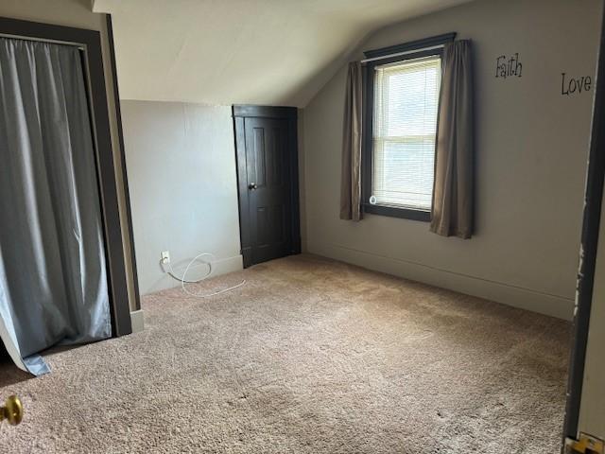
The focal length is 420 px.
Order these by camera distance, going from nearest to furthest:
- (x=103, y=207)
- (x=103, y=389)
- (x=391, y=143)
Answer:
(x=103, y=389), (x=103, y=207), (x=391, y=143)

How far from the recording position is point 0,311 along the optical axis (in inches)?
92.4

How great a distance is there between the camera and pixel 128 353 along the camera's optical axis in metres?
2.71

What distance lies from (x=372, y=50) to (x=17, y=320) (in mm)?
3490

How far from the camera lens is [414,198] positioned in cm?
385

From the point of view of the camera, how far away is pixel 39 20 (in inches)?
94.6

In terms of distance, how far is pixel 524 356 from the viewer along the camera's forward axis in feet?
8.40

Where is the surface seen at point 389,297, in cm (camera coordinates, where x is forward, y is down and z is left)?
(355, 59, -73)

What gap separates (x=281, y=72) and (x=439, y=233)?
2.02 m

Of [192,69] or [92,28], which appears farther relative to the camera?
[192,69]

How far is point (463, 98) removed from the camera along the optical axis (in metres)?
3.24

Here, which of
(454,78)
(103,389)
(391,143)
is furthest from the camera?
(391,143)

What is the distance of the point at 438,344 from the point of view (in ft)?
8.96

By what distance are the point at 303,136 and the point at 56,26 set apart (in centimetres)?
270

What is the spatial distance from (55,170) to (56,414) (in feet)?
4.53

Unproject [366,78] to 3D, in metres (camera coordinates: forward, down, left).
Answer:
(3.97, -1.39, -0.60)

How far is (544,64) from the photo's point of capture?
9.52 feet

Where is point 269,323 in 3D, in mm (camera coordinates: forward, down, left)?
(3086, 706, 238)

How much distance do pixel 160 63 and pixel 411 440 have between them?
3.00 meters

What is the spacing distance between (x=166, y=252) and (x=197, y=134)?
1.11m

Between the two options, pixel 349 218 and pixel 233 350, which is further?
pixel 349 218

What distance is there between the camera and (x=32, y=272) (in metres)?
2.57

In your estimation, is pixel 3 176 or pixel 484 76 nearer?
pixel 3 176
